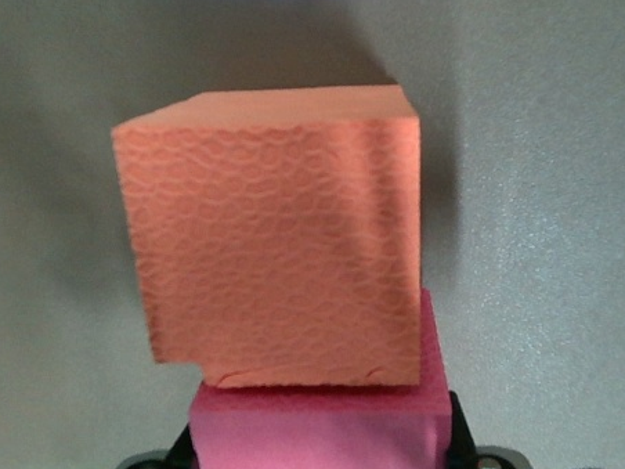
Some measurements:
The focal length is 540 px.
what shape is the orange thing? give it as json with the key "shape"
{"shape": "cube"}

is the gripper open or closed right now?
it's at least partly open, with black parts showing on both sides of the pink block.

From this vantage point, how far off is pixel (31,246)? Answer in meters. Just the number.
0.188

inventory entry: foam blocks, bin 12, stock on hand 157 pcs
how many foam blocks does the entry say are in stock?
the entry says there are 157 pcs in stock.

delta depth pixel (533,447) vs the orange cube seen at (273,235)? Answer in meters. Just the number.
0.084

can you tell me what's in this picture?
a textured orange foam-like cube sits on top of a pink block, with black gripper parts at the bottom and a plain grey surface behind.

